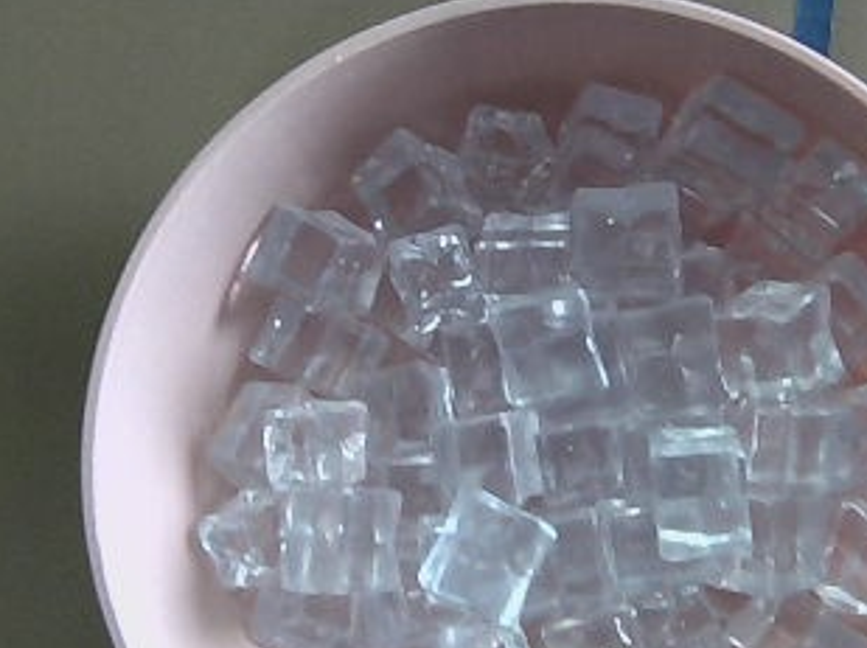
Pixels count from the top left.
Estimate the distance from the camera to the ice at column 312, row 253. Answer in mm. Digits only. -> 308
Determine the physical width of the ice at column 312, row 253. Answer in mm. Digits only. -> 29
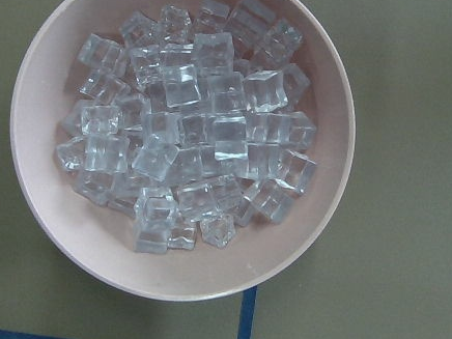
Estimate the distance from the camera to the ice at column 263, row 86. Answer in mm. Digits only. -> 312
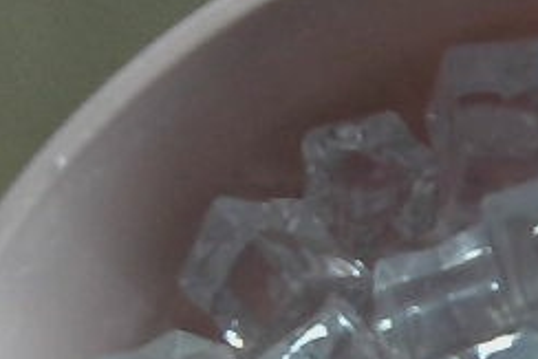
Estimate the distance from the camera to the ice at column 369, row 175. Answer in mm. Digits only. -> 178
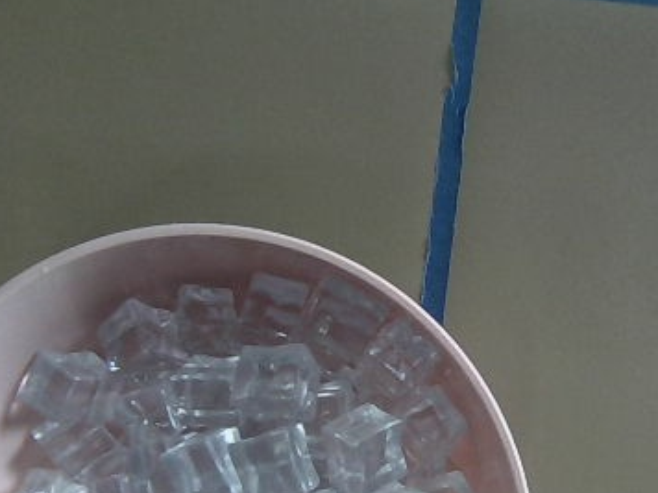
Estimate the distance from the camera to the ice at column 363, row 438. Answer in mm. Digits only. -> 293
